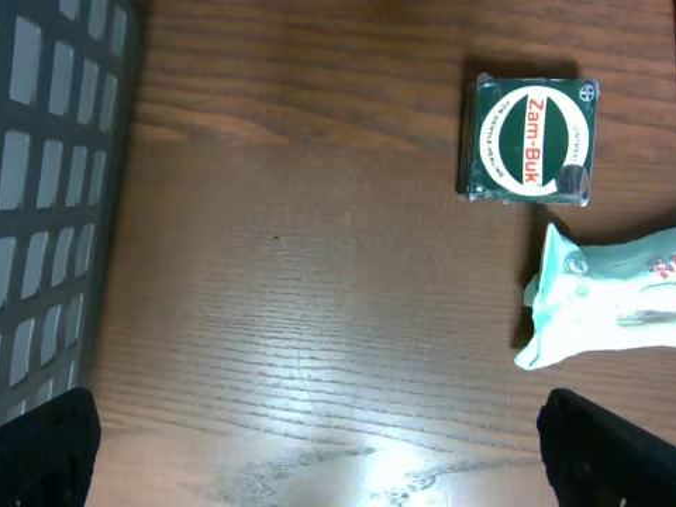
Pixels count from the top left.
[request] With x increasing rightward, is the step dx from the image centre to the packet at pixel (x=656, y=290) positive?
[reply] Yes.
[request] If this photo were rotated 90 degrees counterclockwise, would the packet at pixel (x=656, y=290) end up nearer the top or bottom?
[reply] Top.
